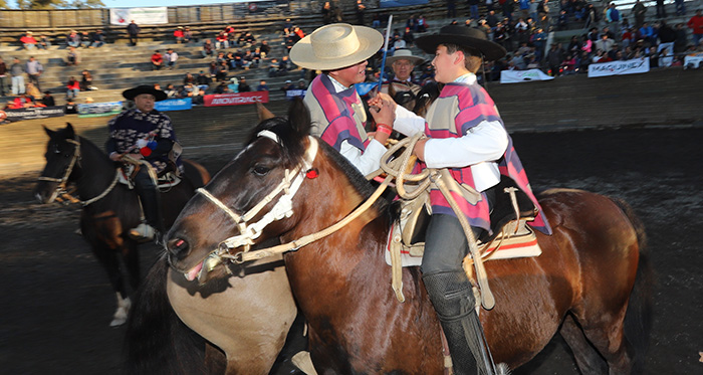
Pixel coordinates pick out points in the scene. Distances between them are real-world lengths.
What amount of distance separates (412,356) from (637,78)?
1666cm

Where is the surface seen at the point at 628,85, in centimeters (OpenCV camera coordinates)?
(819, -300, 1697)

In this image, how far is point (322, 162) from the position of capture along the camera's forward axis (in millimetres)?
3000

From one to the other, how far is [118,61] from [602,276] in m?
31.5

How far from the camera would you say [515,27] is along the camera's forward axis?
23078mm

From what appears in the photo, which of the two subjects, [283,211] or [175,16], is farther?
[175,16]

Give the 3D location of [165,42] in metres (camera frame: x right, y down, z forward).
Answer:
(-10.81, -8.39, 33.25)

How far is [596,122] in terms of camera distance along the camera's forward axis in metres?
16.8

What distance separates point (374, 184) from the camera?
4590 millimetres

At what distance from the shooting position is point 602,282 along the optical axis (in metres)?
3.73

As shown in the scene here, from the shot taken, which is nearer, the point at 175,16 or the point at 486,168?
the point at 486,168

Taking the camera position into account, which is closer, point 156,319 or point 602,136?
point 156,319

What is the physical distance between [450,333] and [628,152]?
11.5 metres

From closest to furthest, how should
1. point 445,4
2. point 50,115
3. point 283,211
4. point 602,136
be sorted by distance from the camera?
point 283,211 → point 602,136 → point 50,115 → point 445,4

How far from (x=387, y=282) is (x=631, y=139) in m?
13.1

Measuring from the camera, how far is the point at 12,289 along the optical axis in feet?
24.7

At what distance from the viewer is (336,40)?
142 inches

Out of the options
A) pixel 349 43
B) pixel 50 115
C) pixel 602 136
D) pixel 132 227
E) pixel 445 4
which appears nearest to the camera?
pixel 349 43

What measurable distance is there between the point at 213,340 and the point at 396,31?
2567 cm

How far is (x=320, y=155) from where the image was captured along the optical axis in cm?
300

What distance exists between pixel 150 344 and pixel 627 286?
319cm

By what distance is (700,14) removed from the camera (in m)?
19.0

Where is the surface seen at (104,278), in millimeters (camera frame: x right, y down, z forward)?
(-3355, 1244, 7801)
